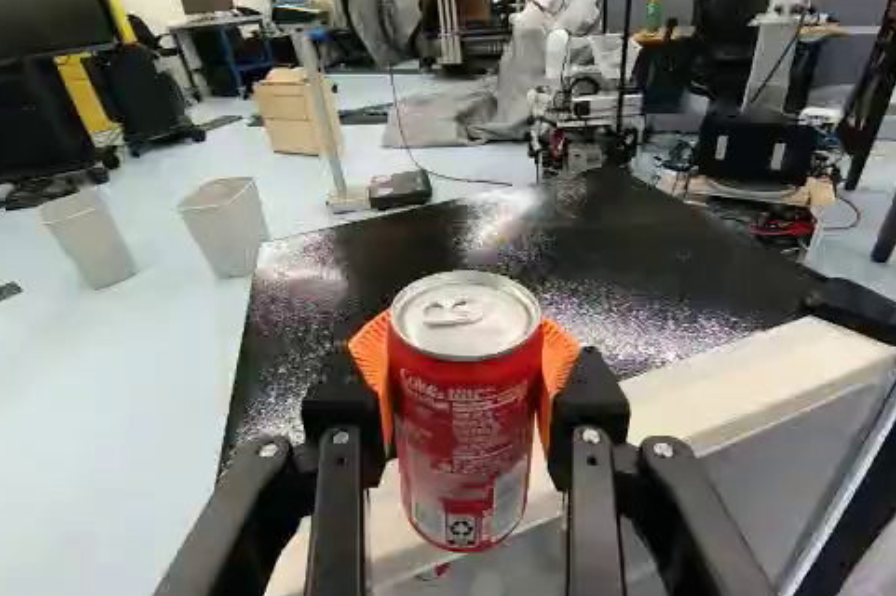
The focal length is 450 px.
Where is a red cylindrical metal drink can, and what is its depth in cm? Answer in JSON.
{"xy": [472, 397], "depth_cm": 14.2}
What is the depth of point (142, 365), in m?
1.58
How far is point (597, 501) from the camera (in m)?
0.11
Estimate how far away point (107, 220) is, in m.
1.96
